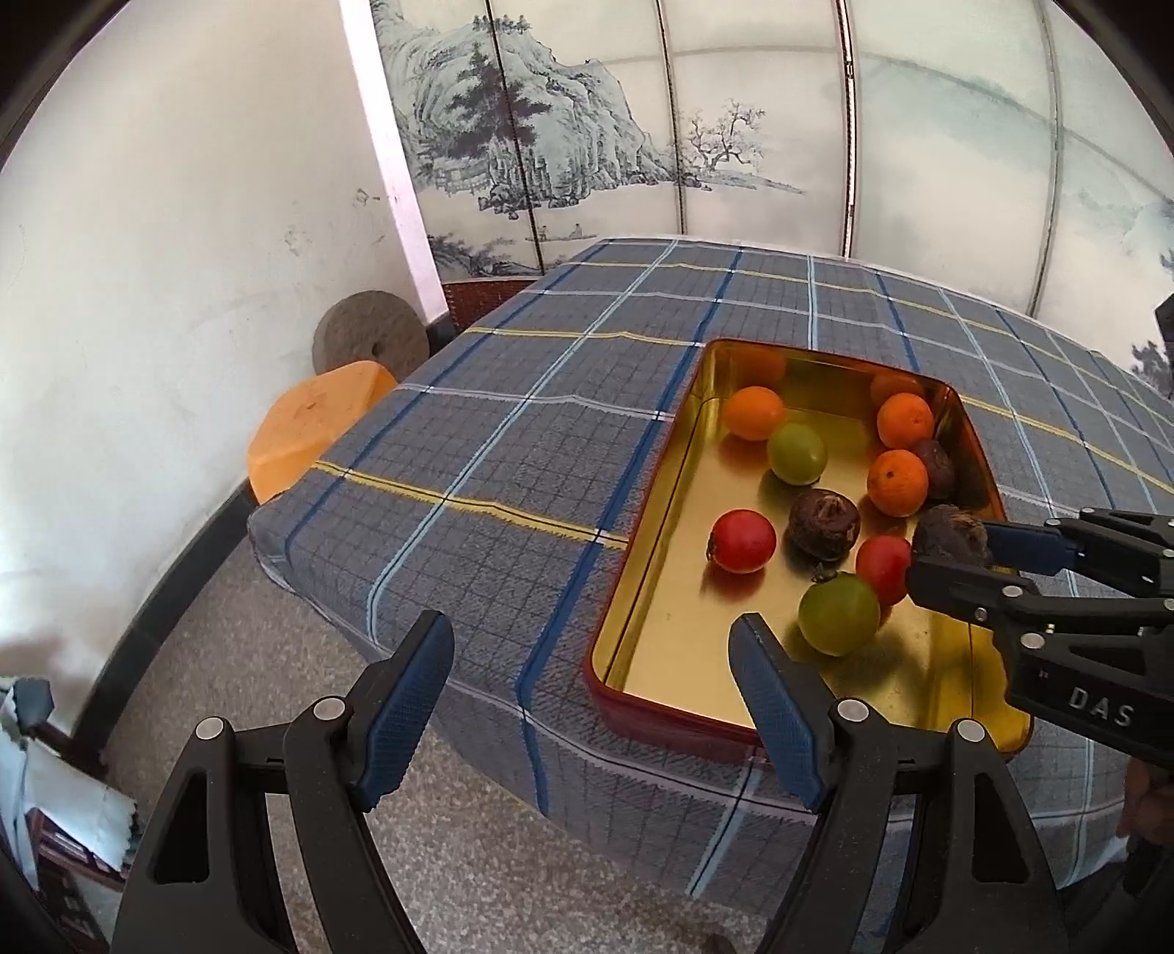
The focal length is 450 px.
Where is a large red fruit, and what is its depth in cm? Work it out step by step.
Position in the image: (743, 538)
Opposite edges: (728, 570), (757, 512)
Size in pixels = √((757 − 728)² + (570 − 512)²) = 65 px
Real size ≈ 3.0 cm
Depth = focal length × real size / size in pixels = 450 × 3.0 / 65 = 20.8 cm
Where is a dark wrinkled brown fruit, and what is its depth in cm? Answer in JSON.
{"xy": [825, 521], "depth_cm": 19.4}
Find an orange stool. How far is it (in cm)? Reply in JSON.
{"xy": [320, 409], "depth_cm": 71.9}
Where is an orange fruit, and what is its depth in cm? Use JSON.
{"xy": [899, 478], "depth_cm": 19.8}
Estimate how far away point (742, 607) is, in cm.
19.7
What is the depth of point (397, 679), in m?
0.079
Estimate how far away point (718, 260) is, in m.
0.528
